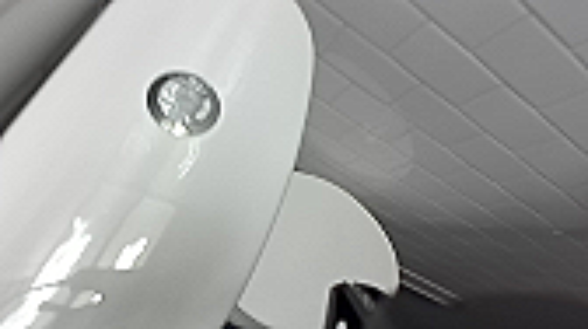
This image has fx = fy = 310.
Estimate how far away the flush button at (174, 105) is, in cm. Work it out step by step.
Actual span ≈ 5.8 cm
Edges: (148, 105), (218, 105)
Span in the image = 218 - 148 = 70 px
Distance from the camera = focal length × actual span / span in the image = 310 × 5.8 / 70 = 25.7 cm
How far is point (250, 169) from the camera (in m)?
0.281
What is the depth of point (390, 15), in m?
0.424
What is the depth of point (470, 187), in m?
0.666
